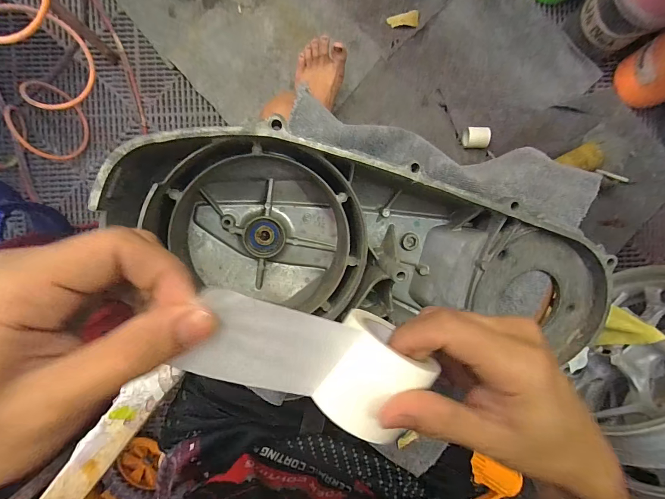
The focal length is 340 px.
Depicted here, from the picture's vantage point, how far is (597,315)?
0.327 meters

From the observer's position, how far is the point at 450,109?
0.822 meters

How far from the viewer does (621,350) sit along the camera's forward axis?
621 mm

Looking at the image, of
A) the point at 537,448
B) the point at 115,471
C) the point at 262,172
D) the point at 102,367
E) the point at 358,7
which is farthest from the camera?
the point at 358,7

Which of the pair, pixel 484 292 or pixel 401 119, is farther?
pixel 401 119

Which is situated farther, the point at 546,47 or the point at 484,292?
the point at 546,47

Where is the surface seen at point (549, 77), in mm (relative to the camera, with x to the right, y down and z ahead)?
(549, -436, 853)

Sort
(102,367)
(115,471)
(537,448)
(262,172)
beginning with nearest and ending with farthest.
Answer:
(102,367) → (537,448) → (262,172) → (115,471)

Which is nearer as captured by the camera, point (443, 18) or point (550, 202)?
point (550, 202)

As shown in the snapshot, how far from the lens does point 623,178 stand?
2.691ft

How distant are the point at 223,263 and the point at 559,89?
0.958 meters

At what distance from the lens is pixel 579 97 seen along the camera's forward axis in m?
0.853

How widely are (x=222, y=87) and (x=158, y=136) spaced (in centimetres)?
67.4

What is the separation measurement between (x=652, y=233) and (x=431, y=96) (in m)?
0.724

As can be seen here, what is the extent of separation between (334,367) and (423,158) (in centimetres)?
29.1

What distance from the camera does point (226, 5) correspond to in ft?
2.632

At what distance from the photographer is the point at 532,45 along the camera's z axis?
0.844 m

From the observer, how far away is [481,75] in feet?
2.726

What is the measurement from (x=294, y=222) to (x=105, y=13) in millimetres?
843

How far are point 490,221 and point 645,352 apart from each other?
0.541 m

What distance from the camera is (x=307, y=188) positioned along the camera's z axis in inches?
12.96

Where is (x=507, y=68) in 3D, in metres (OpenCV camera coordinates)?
(0.434, -0.448, 0.837)

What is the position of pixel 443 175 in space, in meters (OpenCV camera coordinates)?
(0.121, -0.081, 0.370)
